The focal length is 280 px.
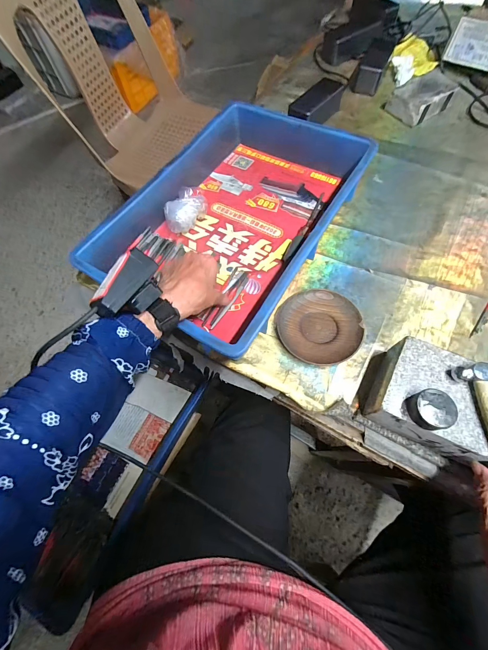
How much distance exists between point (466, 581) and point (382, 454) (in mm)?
169

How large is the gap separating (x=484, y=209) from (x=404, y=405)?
0.41 meters

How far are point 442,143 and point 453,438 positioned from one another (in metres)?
0.57

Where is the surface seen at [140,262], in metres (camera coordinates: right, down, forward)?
(-0.100, -0.060, 0.273)

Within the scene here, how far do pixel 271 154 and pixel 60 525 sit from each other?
0.79 m

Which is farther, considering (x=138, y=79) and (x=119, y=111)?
(x=138, y=79)

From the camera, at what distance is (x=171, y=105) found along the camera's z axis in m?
0.85

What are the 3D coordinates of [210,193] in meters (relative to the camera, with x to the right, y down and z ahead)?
(-0.063, -0.247, 0.532)

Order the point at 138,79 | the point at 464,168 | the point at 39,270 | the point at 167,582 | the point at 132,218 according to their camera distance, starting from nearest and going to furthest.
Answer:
1. the point at 167,582
2. the point at 132,218
3. the point at 464,168
4. the point at 39,270
5. the point at 138,79

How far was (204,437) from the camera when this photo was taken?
0.45m

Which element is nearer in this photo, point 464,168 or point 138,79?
point 464,168

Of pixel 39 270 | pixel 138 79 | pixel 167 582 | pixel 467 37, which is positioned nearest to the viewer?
pixel 167 582

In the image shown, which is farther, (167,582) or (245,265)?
(245,265)

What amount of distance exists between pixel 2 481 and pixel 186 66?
2.09 metres

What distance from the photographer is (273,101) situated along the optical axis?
2.160 feet

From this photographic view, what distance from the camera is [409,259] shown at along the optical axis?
0.45m

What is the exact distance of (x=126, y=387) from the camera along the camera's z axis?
0.954ft

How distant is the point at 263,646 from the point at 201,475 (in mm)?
229

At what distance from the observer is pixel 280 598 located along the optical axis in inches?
10.51

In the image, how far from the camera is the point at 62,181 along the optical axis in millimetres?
1368

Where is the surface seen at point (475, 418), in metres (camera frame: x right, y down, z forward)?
(0.236, 0.096, 0.290)

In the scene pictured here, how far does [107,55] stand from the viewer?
1294 millimetres

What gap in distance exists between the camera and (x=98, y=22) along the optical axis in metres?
1.39
